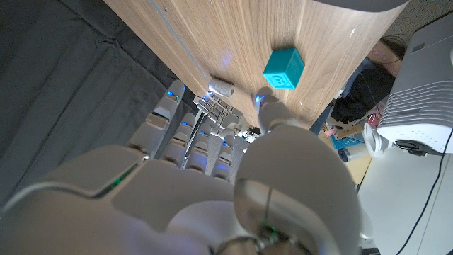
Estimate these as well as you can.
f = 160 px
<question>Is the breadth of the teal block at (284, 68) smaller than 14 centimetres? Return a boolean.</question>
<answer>True</answer>
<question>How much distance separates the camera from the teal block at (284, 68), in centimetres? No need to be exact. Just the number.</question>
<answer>31</answer>
